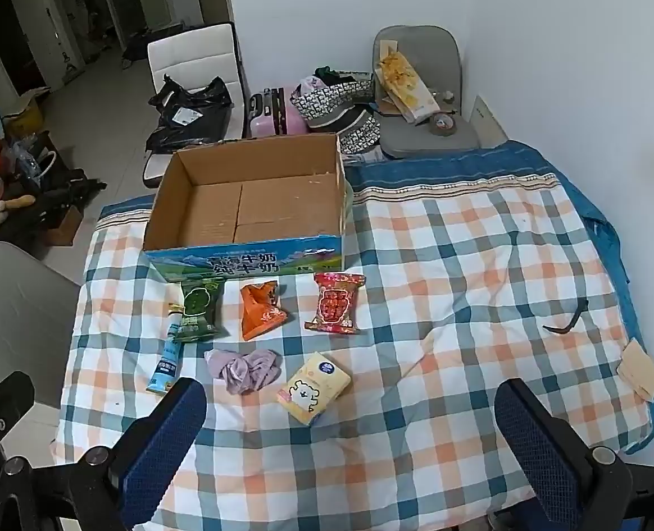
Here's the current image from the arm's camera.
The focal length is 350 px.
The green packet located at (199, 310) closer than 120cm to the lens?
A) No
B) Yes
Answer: B)
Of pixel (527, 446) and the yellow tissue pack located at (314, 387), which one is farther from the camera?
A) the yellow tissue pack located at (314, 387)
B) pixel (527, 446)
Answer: A)
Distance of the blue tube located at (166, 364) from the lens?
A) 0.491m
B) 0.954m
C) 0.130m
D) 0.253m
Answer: A)
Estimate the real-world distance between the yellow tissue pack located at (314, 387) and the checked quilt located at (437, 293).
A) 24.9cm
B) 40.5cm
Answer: A)
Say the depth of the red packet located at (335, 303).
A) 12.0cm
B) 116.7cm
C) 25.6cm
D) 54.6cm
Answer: D)
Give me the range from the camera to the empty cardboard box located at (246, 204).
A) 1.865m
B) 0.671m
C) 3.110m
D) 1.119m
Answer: B)
